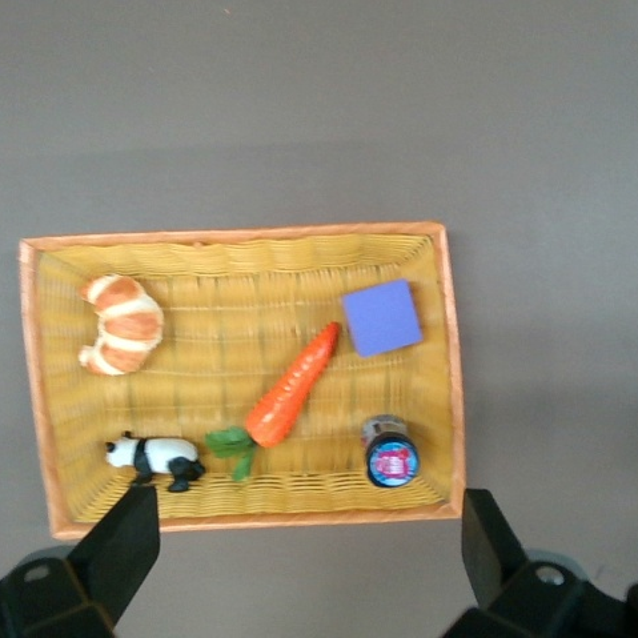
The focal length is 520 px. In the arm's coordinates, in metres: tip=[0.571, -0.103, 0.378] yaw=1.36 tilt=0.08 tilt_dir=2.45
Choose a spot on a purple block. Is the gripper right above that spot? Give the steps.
Purple block: at (381, 315)
Spot straight below the gripper: (321, 377)
Error right in the image ≈ 0.058 m
Error up in the image ≈ 0.065 m
Image right, in the arm's axes = (cos(yaw), sin(yaw)) = (cos(1.36), sin(1.36)) = (0.209, 0.978)
Image up, in the arm's axes = (-sin(yaw), cos(yaw)) = (-0.978, 0.209)
Move = error right × image right + error up × image up = 0.058 × (0.209, 0.978) + 0.065 × (-0.978, 0.209) = (-0.051, 0.070) m
Target = tip + move = (0.571, -0.103) + (-0.051, 0.070) = (0.520, -0.033) m
Distance to move = √((-0.051)² + 0.070²) = 0.087 m
Lined up (within 0.02 m)? 0.087 ≥ 0.02, so no
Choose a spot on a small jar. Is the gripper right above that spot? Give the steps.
Small jar: at (389, 450)
Spot straight below the gripper: (321, 377)
Error right in the image ≈ 0.061 m
Error up in the image ≈ -0.057 m
Image right, in the arm's axes = (cos(yaw), sin(yaw)) = (cos(1.36), sin(1.36)) = (0.209, 0.978)
Image up, in the arm's axes = (-sin(yaw), cos(yaw)) = (-0.978, 0.209)
Move = error right × image right + error up × image up = 0.061 × (0.209, 0.978) + (-0.057) × (-0.978, 0.209) = (0.068, 0.048) m
Target = tip + move = (0.571, -0.103) + (0.068, 0.048) = (0.639, -0.055) m
Distance to move = √(0.068² + 0.048²) = 0.083 m
Lined up (within 0.02 m)? 0.083 ≥ 0.02, so no
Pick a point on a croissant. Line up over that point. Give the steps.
Croissant: at (129, 312)
Spot straight below the gripper: (321, 377)
Error right in the image ≈ -0.179 m
Error up in the image ≈ 0.070 m
Image right, in the arm's axes = (cos(yaw), sin(yaw)) = (cos(1.36), sin(1.36)) = (0.209, 0.978)
Image up, in the arm's axes = (-sin(yaw), cos(yaw)) = (-0.978, 0.209)
Move = error right × image right + error up × image up = -0.179 × (0.209, 0.978) + 0.070 × (-0.978, 0.209) = (-0.106, -0.160) m
Target = tip + move = (0.571, -0.103) + (-0.106, -0.160) = (0.465, -0.263) m
Distance to move = √((-0.106)² + (-0.160)²) = 0.192 m
Lined up before moving (within 0.02 m)? 0.192 ≥ 0.02, so no
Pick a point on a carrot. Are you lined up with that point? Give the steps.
Carrot: at (272, 418)
Spot straight below the gripper: (321, 377)
Error right in the image ≈ -0.048 m
Error up in the image ≈ -0.036 m
Image right, in the arm's axes = (cos(yaw), sin(yaw)) = (cos(1.36), sin(1.36)) = (0.209, 0.978)
Image up, in the arm's axes = (-sin(yaw), cos(yaw)) = (-0.978, 0.209)
Move = error right × image right + error up × image up = -0.048 × (0.209, 0.978) + (-0.036) × (-0.978, 0.209) = (0.025, -0.054) m
Target = tip + move = (0.571, -0.103) + (0.025, -0.054) = (0.596, -0.157) m
Distance to move = √(0.025² + (-0.054)²) = 0.060 m
Lined up (within 0.02 m)? 0.060 ≥ 0.02, so no
